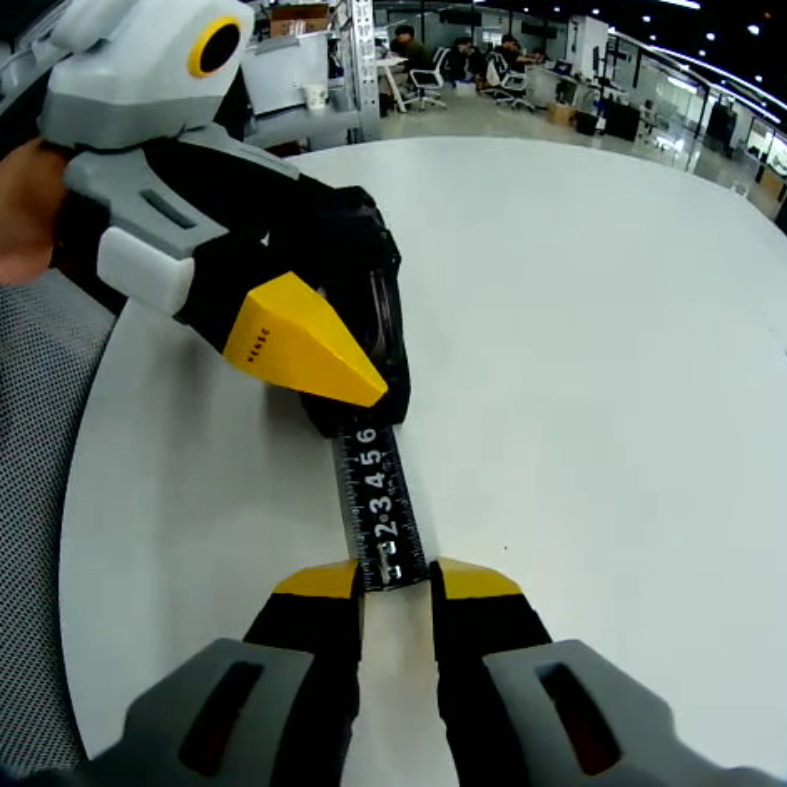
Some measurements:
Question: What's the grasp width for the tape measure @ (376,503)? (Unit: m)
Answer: 0.02 metres.

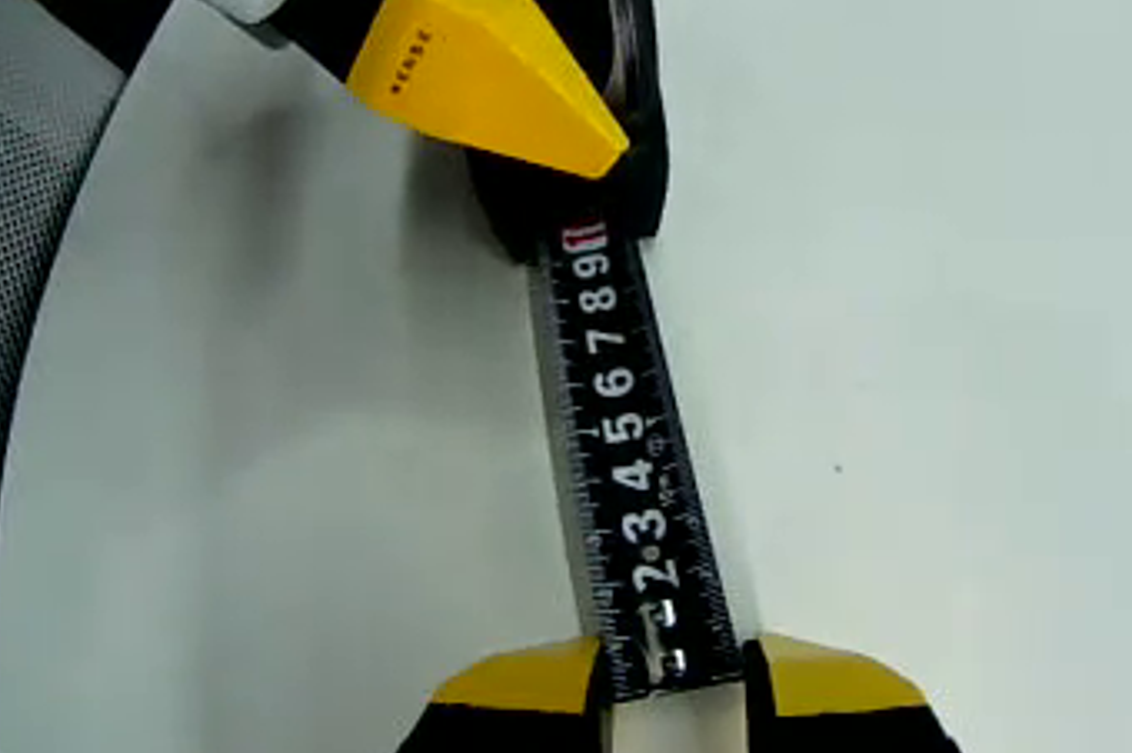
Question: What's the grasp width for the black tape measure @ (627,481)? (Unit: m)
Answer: 0.02 metres.

